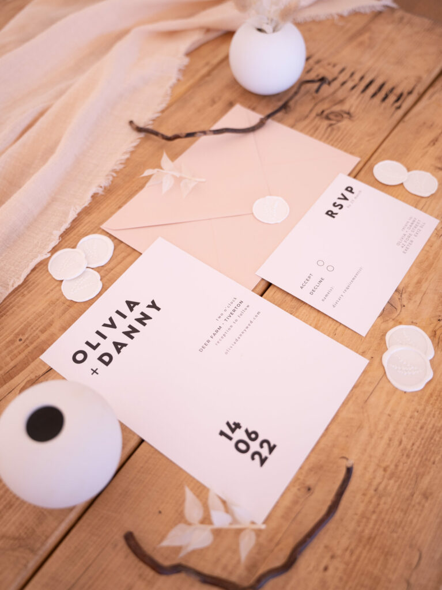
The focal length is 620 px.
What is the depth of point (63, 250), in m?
0.53
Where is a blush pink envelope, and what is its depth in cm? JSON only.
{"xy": [232, 195], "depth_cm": 55.2}
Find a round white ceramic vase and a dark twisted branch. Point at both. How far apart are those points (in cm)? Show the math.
Round white ceramic vase: pixel (267, 57), depth ≈ 57.2 cm
Dark twisted branch: pixel (233, 129), depth ≈ 57.8 cm
Difference in the image plane ≈ 7.1 cm
Depth difference = 57.8 - 57.2 = 0.6 cm
Total distance = sqrt(difference in the image plane^2 + depth difference^2) = sqrt(7.1^2 + 0.6^2) = 7.1 cm
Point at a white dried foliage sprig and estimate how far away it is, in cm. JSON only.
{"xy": [218, 521], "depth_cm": 41.7}
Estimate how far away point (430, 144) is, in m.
0.58
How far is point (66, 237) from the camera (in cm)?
54.2
